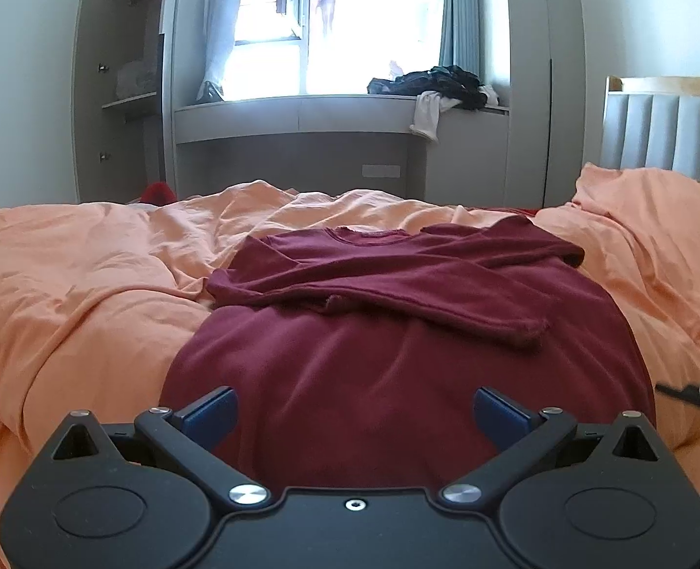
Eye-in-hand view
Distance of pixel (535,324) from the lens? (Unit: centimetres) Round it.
around 24 centimetres
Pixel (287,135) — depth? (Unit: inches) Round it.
around 87 inches
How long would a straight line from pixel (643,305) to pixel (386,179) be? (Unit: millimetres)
around 2143 millimetres
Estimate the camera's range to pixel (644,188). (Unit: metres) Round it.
around 0.66 metres
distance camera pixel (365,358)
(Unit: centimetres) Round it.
around 23 centimetres
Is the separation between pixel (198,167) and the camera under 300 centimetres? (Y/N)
Y
